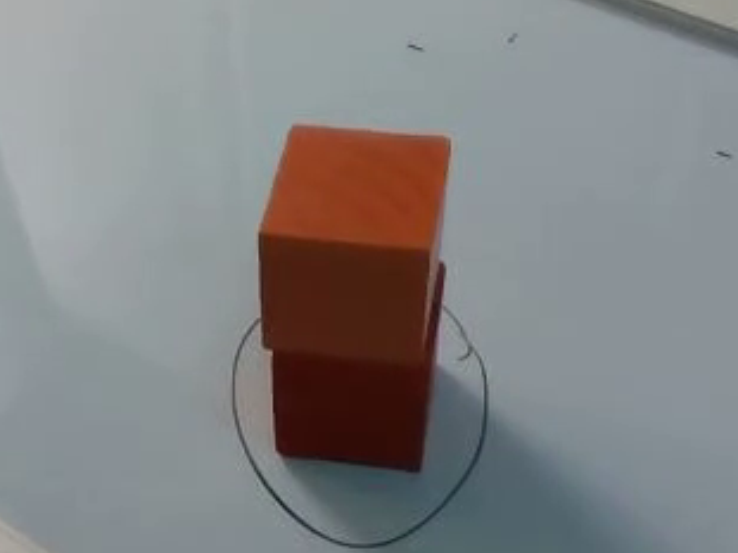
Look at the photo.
the orange cube at (350, 243) breadth: 5 cm
viewer distance to the orange cube at (350, 243): 40 cm
